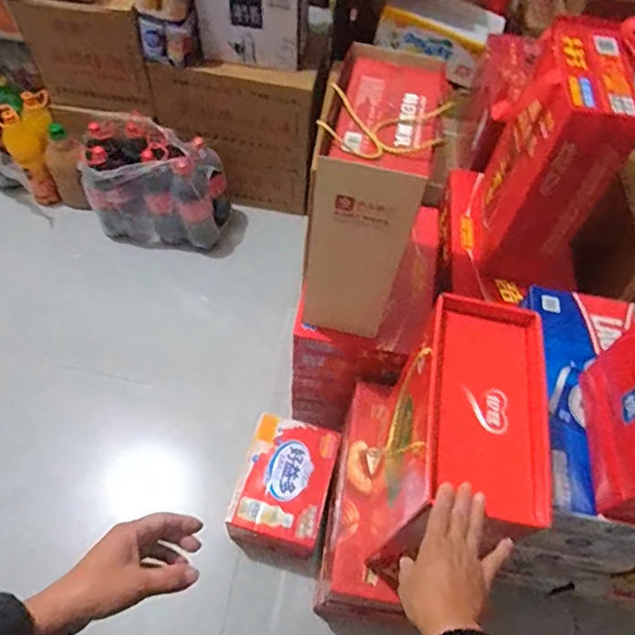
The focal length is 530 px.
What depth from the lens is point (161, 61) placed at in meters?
1.492

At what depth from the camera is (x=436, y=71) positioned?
2.847 feet

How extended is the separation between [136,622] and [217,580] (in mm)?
218

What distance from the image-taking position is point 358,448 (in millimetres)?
1038

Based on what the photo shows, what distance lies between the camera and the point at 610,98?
0.860 meters

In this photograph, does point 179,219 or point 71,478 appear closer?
point 179,219

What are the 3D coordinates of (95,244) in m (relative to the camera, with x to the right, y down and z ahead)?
(-0.772, -0.252, 1.856)

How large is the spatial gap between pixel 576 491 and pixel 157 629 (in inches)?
40.81

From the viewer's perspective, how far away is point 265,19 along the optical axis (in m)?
1.424

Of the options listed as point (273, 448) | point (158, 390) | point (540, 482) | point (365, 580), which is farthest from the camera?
point (158, 390)

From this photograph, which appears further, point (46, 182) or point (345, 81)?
point (46, 182)

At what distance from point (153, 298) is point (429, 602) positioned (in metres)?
1.618

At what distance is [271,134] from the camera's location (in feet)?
5.346

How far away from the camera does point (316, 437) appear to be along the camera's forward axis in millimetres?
1269

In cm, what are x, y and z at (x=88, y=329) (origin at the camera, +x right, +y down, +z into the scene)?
(-85.4, 4.6, 199.5)

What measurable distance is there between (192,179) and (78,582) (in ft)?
4.338

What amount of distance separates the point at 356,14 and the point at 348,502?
1717 millimetres

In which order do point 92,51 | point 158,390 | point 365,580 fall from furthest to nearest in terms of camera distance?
point 158,390 → point 92,51 → point 365,580

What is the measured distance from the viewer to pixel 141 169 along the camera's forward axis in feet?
5.049

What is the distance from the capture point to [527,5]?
244.9 cm

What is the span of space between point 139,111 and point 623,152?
133.0 centimetres

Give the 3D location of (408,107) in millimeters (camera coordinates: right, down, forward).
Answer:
(138, -319, 810)

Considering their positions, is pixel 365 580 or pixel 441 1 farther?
pixel 441 1
